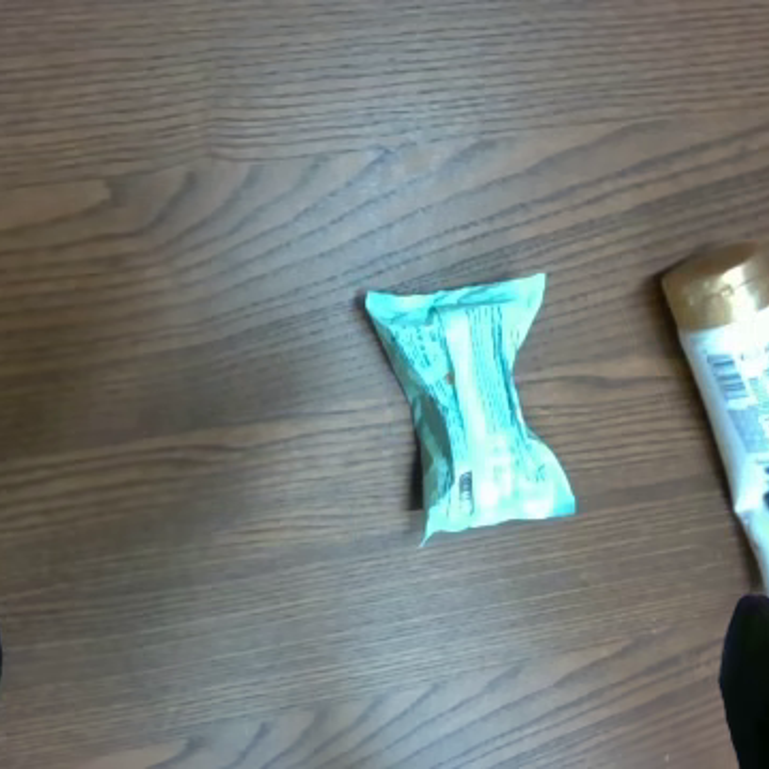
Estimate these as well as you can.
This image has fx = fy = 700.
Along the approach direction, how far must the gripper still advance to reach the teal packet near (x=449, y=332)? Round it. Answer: Roughly 0.24 m.
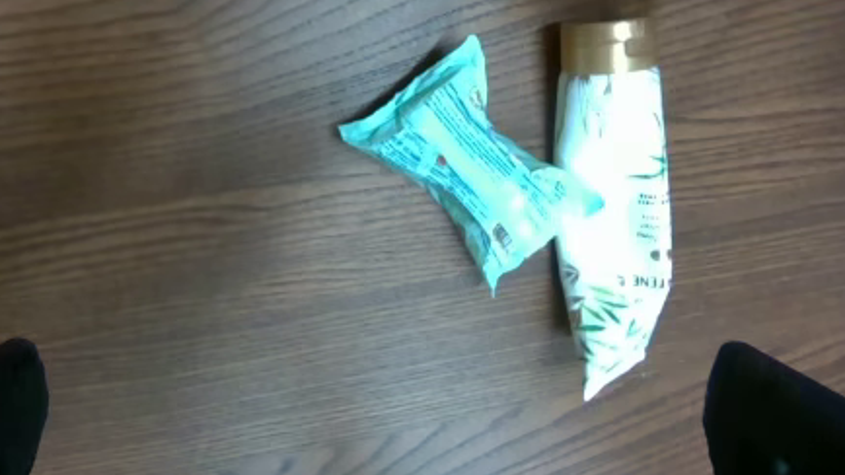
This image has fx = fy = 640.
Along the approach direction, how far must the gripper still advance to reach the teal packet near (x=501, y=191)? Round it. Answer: Roughly 0.21 m.
